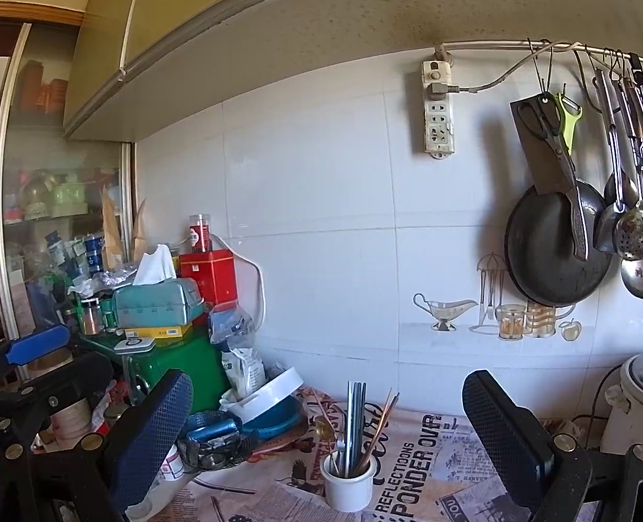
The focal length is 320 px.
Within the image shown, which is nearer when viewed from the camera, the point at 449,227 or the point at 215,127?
the point at 449,227

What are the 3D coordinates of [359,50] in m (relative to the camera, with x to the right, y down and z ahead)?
(0.078, -0.442, 0.568)

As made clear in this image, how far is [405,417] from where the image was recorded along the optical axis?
2.104 ft

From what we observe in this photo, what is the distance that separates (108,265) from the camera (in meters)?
0.766

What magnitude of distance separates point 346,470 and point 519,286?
0.450 meters

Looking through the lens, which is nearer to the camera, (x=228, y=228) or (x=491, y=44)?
(x=491, y=44)

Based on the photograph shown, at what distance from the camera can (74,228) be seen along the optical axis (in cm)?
83.2

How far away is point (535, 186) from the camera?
44.3 cm

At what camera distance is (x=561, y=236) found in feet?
1.400

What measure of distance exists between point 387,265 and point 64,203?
999 mm

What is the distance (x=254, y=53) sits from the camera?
21.66 inches

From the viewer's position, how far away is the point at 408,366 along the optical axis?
0.659 meters

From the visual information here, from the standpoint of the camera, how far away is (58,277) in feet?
2.539

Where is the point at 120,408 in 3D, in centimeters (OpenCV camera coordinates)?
(-37.2, 26.3, 46.1)

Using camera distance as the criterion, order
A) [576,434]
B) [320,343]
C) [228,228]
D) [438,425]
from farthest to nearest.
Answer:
[228,228], [320,343], [438,425], [576,434]

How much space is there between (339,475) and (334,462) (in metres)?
0.027

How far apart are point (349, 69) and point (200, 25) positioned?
33.8 cm

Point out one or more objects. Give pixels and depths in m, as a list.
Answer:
- small white cup (349, 485): 0.412 m
